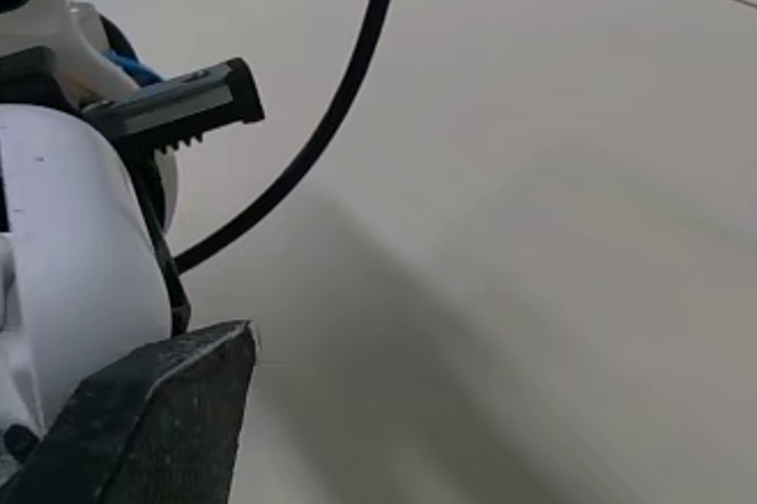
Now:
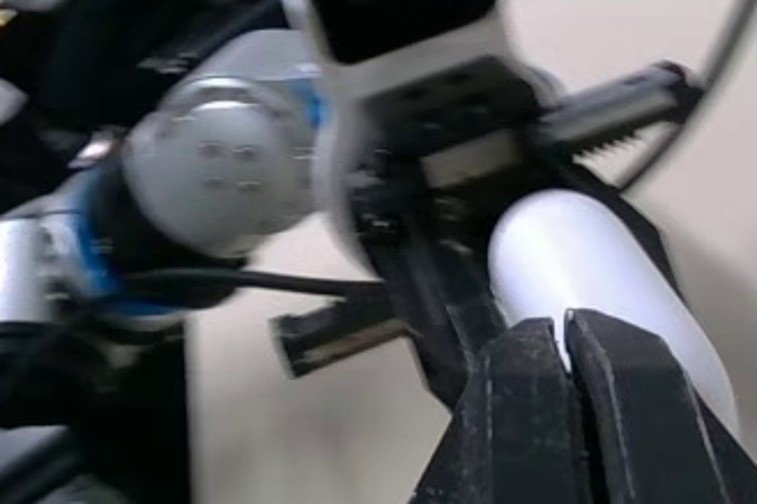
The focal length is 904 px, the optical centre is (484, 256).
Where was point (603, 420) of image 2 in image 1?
on the gripper
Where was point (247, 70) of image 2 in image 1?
out of view
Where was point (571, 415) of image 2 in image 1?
on the gripper
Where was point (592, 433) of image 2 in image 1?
on the gripper
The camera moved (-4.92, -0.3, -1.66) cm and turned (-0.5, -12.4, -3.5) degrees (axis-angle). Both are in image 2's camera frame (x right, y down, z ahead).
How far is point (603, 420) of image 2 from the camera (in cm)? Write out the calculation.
Same point in image 1: it moves with the camera, so can't triangulate
Estimated depth ≈ 7.2 cm
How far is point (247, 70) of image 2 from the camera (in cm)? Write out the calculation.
Same point in image 1: out of view, so can't triangulate
Estimated depth ≈ 31.2 cm
